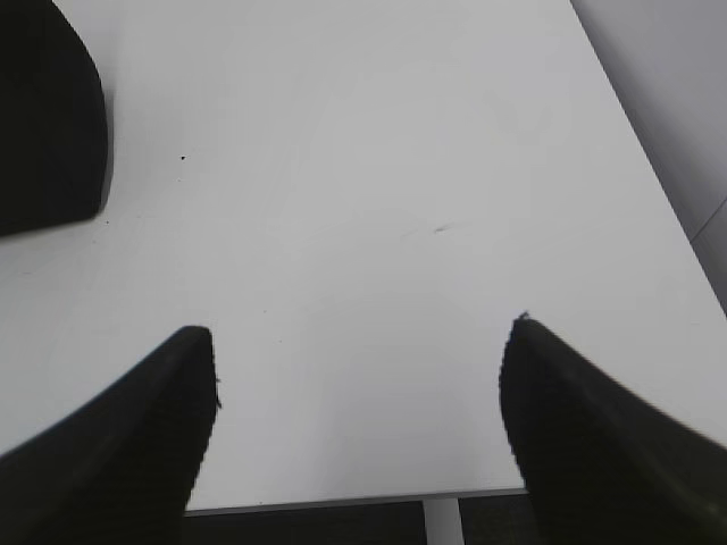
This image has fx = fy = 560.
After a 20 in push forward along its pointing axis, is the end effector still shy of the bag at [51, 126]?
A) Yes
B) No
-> B) No
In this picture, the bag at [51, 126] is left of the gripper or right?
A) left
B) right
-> A) left
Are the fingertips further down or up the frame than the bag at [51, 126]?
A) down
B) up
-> A) down
